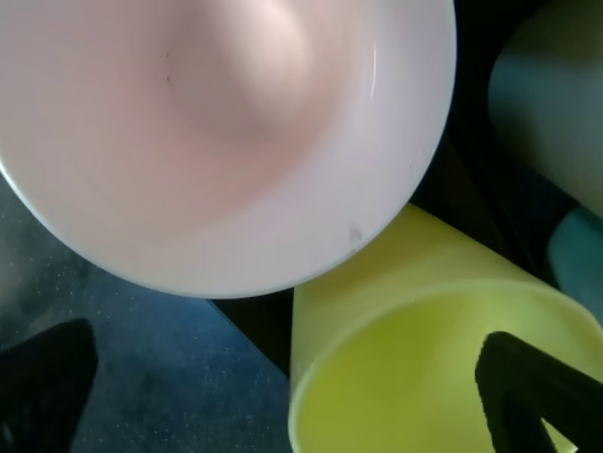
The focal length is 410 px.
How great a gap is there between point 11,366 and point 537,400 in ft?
0.330

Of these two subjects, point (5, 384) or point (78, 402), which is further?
point (78, 402)

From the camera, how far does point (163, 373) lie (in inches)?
8.25

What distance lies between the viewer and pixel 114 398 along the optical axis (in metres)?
0.210

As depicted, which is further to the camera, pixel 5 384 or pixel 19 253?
pixel 19 253

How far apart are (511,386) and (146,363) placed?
0.585 ft

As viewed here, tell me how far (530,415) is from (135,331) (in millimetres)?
177

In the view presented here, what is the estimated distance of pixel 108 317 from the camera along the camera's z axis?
0.634 feet

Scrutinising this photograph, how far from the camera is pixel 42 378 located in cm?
8.1

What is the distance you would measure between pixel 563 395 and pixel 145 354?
0.612 feet

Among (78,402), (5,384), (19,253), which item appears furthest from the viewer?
(19,253)

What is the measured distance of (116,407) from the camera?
212 mm

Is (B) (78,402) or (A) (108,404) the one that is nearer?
(B) (78,402)

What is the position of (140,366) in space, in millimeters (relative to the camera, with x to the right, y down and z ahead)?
(-85, 73, 206)

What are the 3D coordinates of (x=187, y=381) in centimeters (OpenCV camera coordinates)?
(-6.1, 8.4, 21.4)

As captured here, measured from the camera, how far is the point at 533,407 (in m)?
0.076

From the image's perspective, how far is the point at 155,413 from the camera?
0.216 metres

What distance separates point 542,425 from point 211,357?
0.169 m

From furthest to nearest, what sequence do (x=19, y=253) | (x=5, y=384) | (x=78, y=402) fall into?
1. (x=19, y=253)
2. (x=78, y=402)
3. (x=5, y=384)

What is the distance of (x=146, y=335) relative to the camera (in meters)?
0.201

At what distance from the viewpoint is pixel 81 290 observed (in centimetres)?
18.6

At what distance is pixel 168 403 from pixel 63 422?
0.455ft

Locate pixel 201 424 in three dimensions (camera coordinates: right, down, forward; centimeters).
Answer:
(-5.7, 11.2, 22.4)
